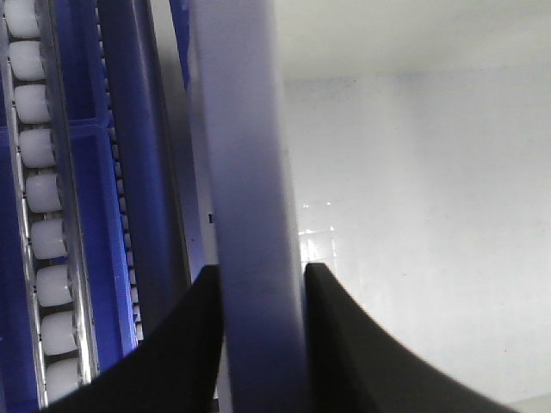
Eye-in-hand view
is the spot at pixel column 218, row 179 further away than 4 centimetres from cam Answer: Yes
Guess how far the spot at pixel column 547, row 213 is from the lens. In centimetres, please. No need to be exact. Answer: 32 centimetres from the camera.
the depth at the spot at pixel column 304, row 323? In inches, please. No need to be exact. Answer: The spot at pixel column 304, row 323 sits about 4 inches away.
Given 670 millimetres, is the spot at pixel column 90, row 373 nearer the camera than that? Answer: Yes
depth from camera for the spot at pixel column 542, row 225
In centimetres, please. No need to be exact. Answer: It's about 32 centimetres away.
